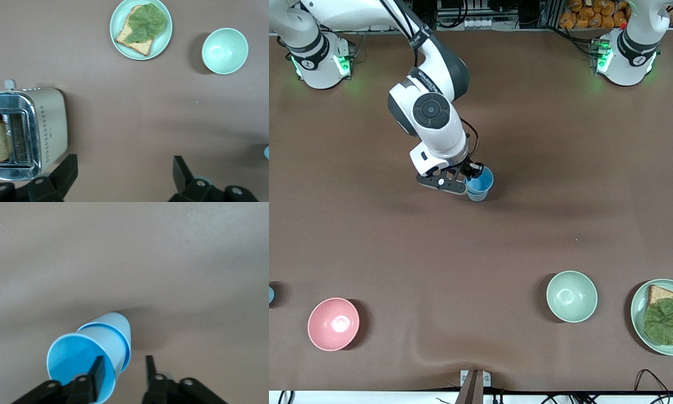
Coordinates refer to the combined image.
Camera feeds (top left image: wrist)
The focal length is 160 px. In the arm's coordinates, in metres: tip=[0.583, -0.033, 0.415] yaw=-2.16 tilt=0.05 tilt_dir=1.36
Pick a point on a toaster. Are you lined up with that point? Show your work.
Toaster: pixel (33, 131)
Going straight down, the gripper lands at: (139, 107)
Offset right in the image ≈ -0.275 m
Offset up in the image ≈ -0.037 m
Image right, in the arm's axes = (cos(yaw), sin(yaw)) = (cos(-2.16), sin(-2.16)) = (-0.556, -0.831)
Image up, in the arm's axes = (-sin(yaw), cos(yaw)) = (0.831, -0.556)
Move = offset right × image right + offset up × image up = -0.275 × (-0.556, -0.831) + (-0.037) × (0.831, -0.556) = (0.122, 0.249) m
Goal = tip + move = (0.583, -0.033) + (0.122, 0.249) = (0.705, 0.216) m
Length of the move = √(0.122² + 0.249²) = 0.277 m
Lined up (within 0.02 m)? 0.277 ≥ 0.02, so no
